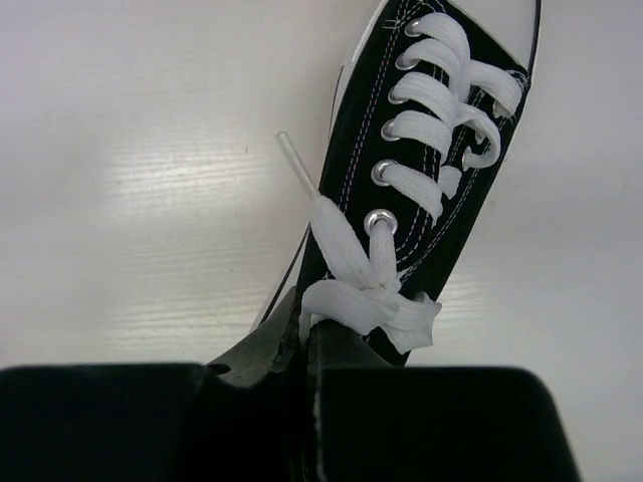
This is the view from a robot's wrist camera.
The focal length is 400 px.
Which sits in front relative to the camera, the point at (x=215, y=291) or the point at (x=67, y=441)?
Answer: point at (x=67, y=441)
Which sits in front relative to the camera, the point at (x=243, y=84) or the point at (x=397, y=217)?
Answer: point at (x=397, y=217)
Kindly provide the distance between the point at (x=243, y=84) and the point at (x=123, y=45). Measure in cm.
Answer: 7.9
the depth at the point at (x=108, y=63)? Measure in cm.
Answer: 24.7
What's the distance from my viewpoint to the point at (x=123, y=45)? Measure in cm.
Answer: 24.6
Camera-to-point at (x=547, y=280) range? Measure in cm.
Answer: 27.4
